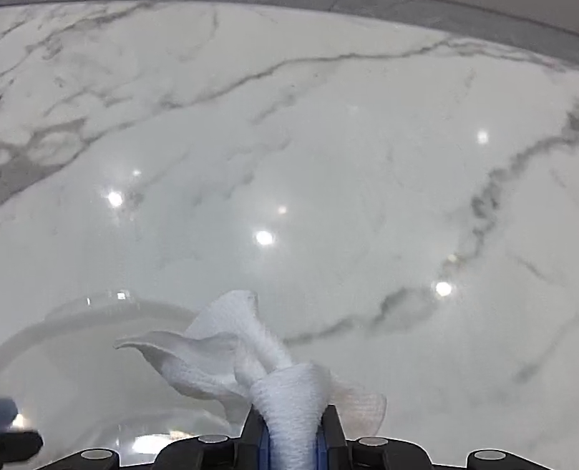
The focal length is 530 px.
Prompt: From the camera's point of view, which is nearer: the surface at (79, 262) or the surface at (294, 23)?
Response: The surface at (79, 262)

Prompt: distance camera the surface at (53, 64)
[centimeters] No need to be exact. Don't use digits.
Response: Fifty centimetres

Prompt: What distance separates the surface at (225, 379) from the surface at (79, 262)? [centimeters] No need to be exact. Don't use digits.
Response: Twenty-three centimetres

Prompt: Looking at this photo, what's the depth of the surface at (225, 379)? [centimeters] No need to be exact. Don't use digits.
Response: Fourteen centimetres

Prompt: i need the depth for the surface at (297, 396)
[centimeters] No need to be exact. Don't use digits.
Response: Twelve centimetres

Prompt: Find the distance between the surface at (447, 155) and the camera. [centimeters] No need to be exact. Don't use digits.
Response: Thirty-seven centimetres

Prompt: How far back from the lens is the surface at (493, 111)? [centimeters] No need to be exact. Don't use digits.
Response: Forty centimetres

